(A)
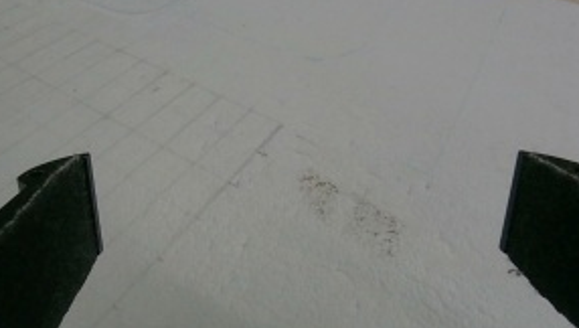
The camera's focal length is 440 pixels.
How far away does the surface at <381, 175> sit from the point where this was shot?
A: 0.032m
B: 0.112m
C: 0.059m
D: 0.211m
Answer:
D
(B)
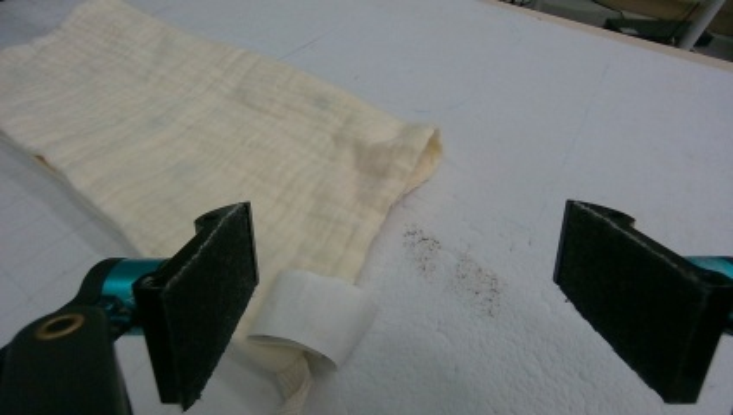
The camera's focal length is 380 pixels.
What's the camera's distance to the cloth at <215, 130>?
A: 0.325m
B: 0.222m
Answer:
B
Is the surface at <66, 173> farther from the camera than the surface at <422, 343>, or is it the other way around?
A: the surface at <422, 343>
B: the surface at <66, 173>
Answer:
B
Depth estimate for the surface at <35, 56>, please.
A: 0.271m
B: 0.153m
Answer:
A
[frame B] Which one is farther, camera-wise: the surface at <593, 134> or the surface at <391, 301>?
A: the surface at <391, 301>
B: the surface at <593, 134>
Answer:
B
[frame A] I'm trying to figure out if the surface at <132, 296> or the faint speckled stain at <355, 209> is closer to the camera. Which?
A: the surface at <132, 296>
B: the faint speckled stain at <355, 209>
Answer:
A
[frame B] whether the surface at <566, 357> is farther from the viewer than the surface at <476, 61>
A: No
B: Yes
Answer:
A
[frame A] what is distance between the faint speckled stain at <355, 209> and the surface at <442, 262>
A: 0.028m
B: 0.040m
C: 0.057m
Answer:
B
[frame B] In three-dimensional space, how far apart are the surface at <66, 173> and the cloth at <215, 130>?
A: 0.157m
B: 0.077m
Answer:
B
